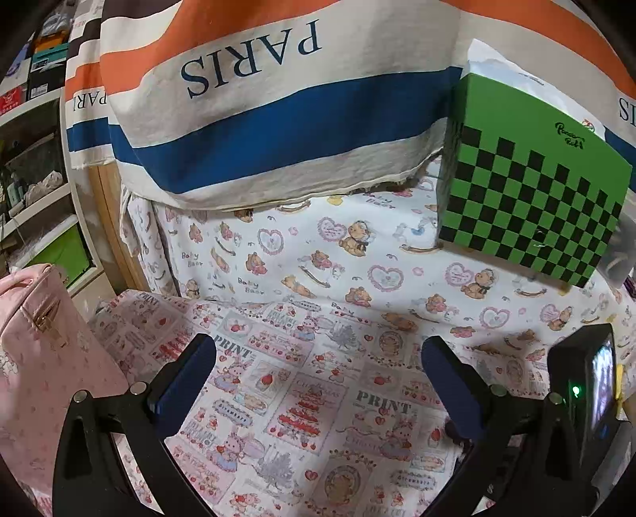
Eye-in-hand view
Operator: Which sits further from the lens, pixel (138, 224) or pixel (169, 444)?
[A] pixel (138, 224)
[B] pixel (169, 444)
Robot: [A] pixel (138, 224)
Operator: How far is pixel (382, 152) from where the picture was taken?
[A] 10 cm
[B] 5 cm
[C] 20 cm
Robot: [C] 20 cm
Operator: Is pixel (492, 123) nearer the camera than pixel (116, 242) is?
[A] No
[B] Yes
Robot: [B] Yes
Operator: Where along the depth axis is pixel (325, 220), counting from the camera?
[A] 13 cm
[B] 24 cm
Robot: [B] 24 cm
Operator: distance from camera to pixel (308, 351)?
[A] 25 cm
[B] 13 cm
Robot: [A] 25 cm
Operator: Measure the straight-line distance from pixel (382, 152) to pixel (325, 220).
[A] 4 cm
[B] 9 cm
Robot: [B] 9 cm
